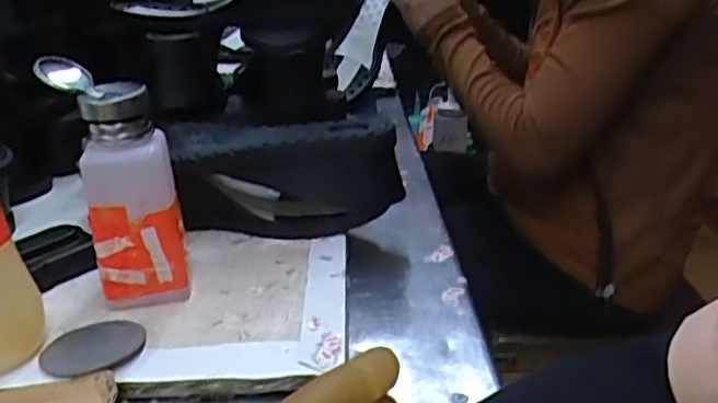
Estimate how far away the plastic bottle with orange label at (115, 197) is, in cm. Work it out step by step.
Edges: (72, 60), (149, 305)
Real size ~ 16.4 cm
Apparent size = sqrt((149 - 72)**2 + (305 - 60)**2) = 257 px
Focal length ~ 690 px
Depth = focal length * real size / apparent size = 690 * 16.4 / 257 = 44.0 cm
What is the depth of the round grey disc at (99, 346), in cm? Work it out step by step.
Edges: (38, 360), (146, 335)
Real size ~ 6.5 cm
Apparent size = sqrt((146 - 38)**2 + (360 - 335)**2) = 111 px
Depth = focal length * real size / apparent size = 690 * 6.5 / 111 = 40.4 cm
